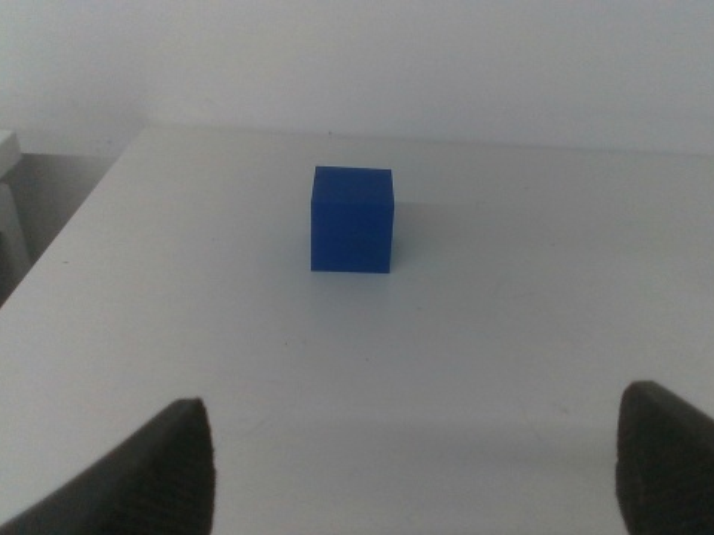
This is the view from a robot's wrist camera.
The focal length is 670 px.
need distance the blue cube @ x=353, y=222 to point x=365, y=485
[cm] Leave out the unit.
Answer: 17.2
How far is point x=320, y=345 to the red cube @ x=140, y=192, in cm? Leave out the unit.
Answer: Not visible
